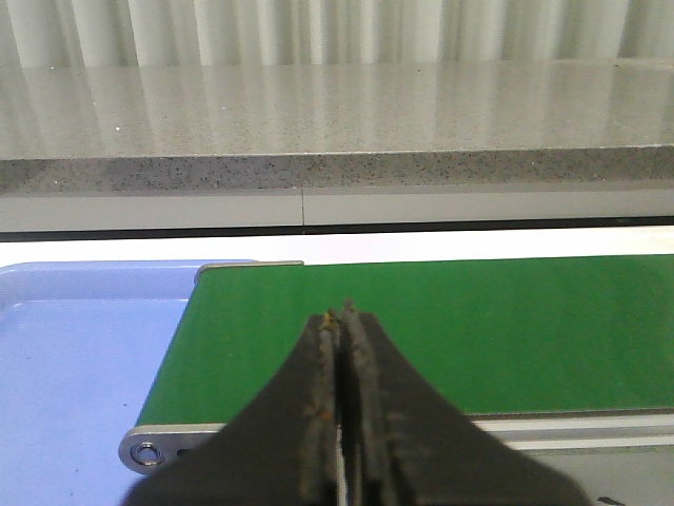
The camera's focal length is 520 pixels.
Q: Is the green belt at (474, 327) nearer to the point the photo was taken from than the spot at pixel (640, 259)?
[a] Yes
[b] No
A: a
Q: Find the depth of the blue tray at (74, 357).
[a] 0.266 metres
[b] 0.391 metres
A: b
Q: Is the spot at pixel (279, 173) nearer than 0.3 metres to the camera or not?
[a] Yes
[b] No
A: b
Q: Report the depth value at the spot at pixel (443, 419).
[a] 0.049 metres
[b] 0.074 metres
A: b
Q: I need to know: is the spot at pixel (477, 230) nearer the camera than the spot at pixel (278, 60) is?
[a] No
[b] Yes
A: b
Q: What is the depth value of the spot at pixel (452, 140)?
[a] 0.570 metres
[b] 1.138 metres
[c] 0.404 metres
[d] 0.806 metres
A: a
